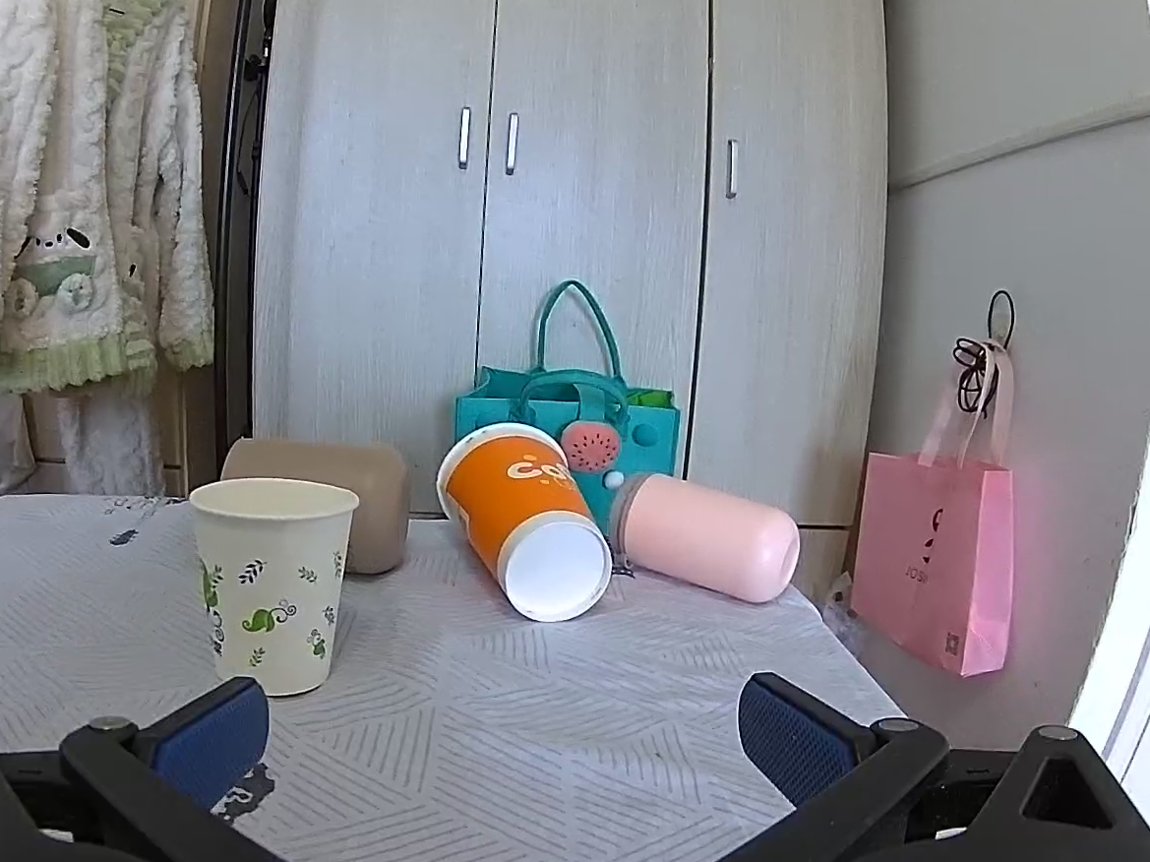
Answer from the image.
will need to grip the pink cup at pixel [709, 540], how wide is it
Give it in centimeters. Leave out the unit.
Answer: 6.0
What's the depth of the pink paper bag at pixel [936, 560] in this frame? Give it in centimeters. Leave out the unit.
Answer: 84.6
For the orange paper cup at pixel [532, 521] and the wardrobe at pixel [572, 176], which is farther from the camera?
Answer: wardrobe
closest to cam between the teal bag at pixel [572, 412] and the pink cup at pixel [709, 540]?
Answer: pink cup
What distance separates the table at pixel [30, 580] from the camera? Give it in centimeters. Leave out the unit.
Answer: 37.0
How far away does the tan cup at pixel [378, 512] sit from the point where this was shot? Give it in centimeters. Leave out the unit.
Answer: 40.4
